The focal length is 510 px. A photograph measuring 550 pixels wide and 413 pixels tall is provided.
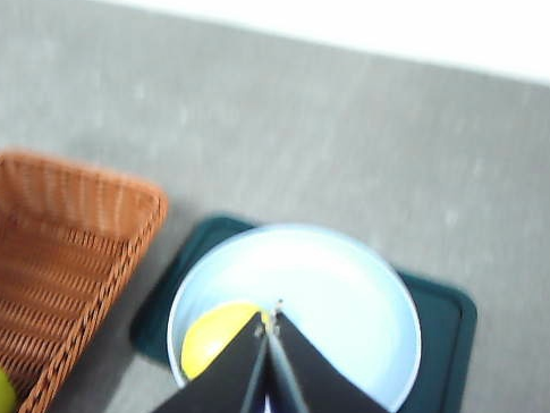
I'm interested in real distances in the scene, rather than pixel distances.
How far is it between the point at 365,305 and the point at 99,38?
0.572 m

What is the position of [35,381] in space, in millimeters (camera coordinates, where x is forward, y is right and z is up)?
(393, -186, -137)

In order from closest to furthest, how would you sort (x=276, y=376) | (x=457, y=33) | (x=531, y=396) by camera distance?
(x=276, y=376), (x=531, y=396), (x=457, y=33)

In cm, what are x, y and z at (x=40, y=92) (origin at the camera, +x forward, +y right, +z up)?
(67.0, -30.5, 14.8)

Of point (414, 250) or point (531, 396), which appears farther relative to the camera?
point (414, 250)

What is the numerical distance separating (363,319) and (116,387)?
207 millimetres

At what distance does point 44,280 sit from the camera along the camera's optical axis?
1.490 ft

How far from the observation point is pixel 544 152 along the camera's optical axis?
1.921 ft

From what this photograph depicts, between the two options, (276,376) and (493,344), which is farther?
(493,344)

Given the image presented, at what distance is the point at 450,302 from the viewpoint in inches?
17.53

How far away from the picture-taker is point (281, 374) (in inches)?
4.00

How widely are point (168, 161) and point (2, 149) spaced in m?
0.195

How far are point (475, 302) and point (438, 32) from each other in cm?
39.2

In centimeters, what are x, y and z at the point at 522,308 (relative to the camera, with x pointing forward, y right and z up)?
(44.7, 21.5, -8.8)

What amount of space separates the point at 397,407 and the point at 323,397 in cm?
30.0

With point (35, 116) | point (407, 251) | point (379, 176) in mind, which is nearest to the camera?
point (407, 251)

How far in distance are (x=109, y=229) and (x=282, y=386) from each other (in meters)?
0.421

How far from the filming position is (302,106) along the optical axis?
0.650m

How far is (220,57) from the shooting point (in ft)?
2.375

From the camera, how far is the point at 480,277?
0.469 meters

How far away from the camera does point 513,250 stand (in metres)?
0.491

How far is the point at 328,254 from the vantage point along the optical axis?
463mm

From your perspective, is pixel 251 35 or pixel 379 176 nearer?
pixel 379 176
